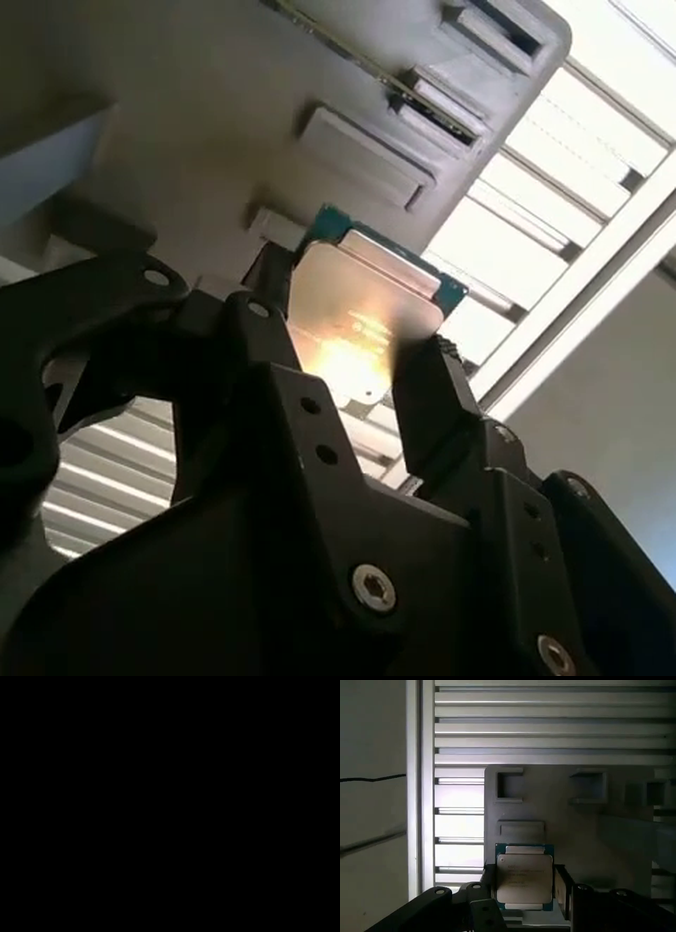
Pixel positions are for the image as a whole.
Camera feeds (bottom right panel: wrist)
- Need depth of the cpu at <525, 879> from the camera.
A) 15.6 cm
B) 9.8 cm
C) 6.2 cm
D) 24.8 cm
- A)
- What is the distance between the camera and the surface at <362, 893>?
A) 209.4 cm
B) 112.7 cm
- B)
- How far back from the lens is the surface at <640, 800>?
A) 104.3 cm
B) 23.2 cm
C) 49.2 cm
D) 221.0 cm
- B)
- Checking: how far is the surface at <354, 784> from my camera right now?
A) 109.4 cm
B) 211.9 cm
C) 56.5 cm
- A)
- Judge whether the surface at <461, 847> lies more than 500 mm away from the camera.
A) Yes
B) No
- B)
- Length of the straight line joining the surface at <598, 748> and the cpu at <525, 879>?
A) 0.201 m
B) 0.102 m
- A)
